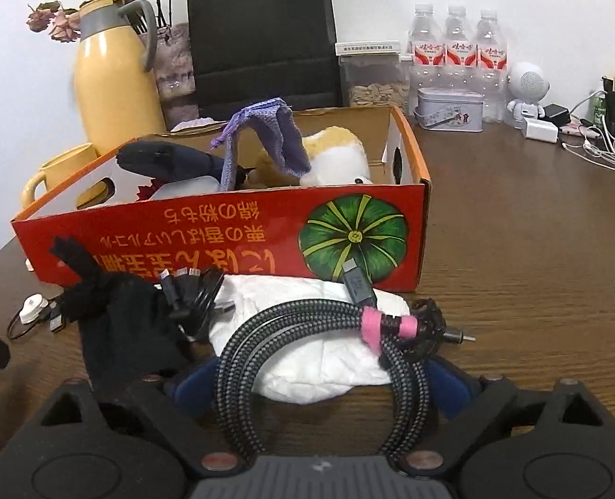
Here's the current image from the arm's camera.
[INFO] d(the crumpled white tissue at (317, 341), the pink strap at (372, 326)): 26 mm
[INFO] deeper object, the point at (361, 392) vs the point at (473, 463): The point at (361, 392)
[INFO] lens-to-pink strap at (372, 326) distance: 139 mm
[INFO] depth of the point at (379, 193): 169 mm
